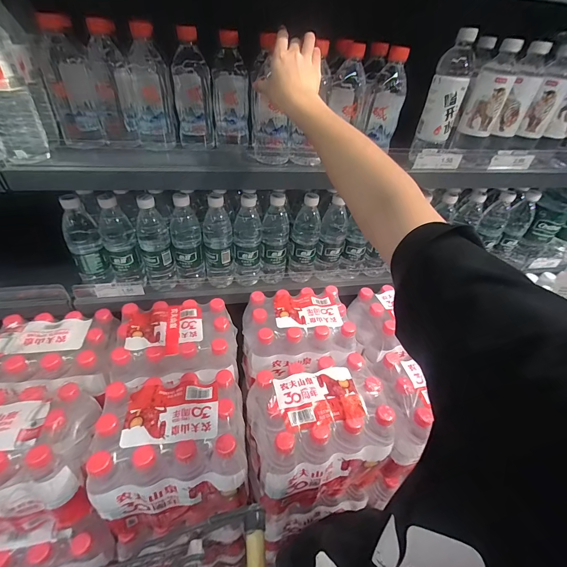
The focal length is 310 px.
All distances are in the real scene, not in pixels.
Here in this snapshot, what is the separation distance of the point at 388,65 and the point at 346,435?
641 mm

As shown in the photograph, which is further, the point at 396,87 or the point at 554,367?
the point at 396,87

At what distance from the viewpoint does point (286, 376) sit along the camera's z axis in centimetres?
59.3

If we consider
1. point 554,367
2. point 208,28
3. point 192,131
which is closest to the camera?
point 554,367

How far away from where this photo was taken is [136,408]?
512mm

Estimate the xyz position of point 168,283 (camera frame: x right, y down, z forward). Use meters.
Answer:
(-0.280, -0.001, 0.750)

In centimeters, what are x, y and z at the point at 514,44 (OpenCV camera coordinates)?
(39.6, -41.0, 53.0)

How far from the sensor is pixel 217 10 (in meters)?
0.500

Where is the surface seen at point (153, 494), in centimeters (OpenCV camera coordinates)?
(-20.6, 33.3, 48.8)

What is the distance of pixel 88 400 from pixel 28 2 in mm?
760

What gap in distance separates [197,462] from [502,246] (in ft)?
3.053

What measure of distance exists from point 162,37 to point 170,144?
0.587ft

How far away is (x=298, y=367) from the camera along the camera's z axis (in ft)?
1.959

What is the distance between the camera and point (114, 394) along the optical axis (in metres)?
0.532

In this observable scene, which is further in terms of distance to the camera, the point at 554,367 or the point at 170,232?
the point at 170,232

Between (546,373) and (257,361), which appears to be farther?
(257,361)

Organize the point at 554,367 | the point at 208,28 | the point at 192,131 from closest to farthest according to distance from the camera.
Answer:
the point at 554,367
the point at 208,28
the point at 192,131

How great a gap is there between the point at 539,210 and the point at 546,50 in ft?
1.457

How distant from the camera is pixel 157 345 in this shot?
60.7 cm

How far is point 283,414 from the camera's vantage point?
0.522 m

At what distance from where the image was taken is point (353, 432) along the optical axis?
52.2 centimetres

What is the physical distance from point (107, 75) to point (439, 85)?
59.4cm

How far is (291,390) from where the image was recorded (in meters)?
0.553
